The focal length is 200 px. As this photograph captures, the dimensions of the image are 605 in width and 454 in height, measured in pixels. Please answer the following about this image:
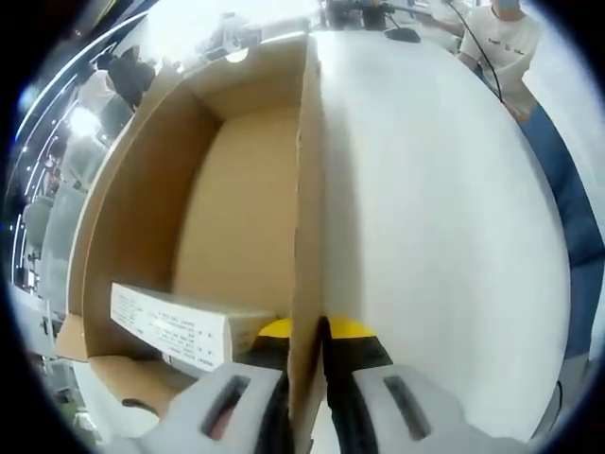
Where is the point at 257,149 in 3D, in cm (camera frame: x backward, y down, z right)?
(-18.7, -8.2, -5.6)

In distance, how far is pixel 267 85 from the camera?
0.18m

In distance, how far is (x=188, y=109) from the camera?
0.17m

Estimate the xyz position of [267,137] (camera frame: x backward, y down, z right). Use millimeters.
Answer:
(-192, -98, -48)

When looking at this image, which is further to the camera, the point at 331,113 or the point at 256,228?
the point at 331,113

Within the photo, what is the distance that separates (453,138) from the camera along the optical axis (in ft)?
0.53

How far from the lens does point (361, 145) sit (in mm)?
173

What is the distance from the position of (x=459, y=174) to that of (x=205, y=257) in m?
0.24

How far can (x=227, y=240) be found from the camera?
0.511 ft

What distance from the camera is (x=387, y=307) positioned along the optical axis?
122 mm

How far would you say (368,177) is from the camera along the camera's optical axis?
15.9 cm

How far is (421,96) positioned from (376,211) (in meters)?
0.19

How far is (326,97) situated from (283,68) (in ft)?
0.24

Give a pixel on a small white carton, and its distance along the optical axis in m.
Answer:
[175, 325], 0.071 m

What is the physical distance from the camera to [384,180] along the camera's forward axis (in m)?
0.16

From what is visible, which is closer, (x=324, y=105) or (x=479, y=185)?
(x=479, y=185)

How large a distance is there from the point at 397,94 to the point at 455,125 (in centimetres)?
8.4

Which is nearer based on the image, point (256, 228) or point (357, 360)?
point (357, 360)
